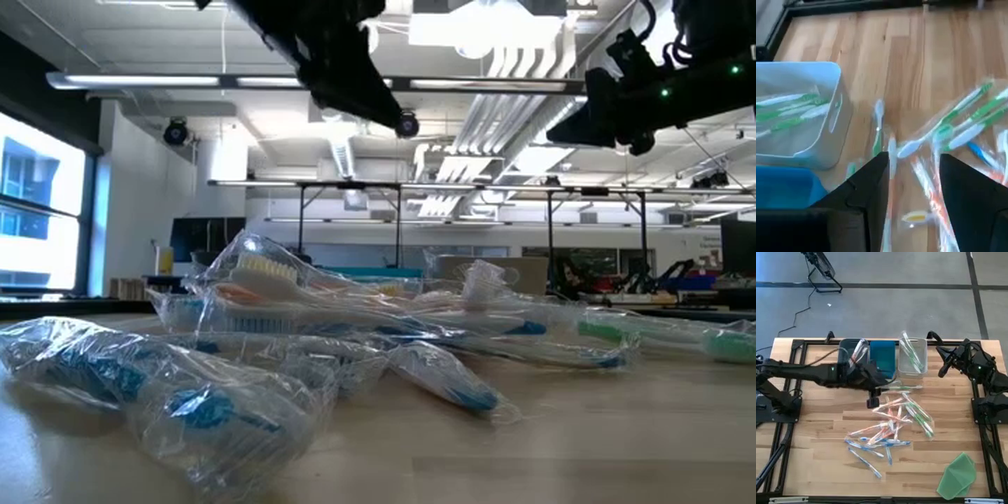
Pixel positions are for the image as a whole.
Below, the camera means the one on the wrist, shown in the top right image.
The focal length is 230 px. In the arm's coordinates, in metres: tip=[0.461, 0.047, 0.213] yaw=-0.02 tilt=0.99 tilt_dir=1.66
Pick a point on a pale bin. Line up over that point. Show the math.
Pale bin: pixel (827, 133)
Going straight down, the gripper lands at: (930, 240)
Gap right in the image: about -0.114 m
Gap up in the image: about 0.112 m
Image right, in the arm's axes = (cos(yaw), sin(yaw)) = (cos(-0.02), sin(-0.02)) = (1.000, -0.020)
Image up, in the arm's axes = (-sin(yaw), cos(yaw)) = (0.020, 1.000)
Move = gap right * image right + gap up * image up = -0.114 * (1.000, -0.020) + 0.112 * (0.020, 1.000) = (-0.112, 0.114) m
Goal = tip + move = (0.461, 0.047) + (-0.112, 0.114) = (0.349, 0.161) m
Distance to move = sqrt((-0.112)^2 + 0.114^2) = 0.160 m
Lined up before moving (within 0.02 m)? 0.160 >= 0.02, so no
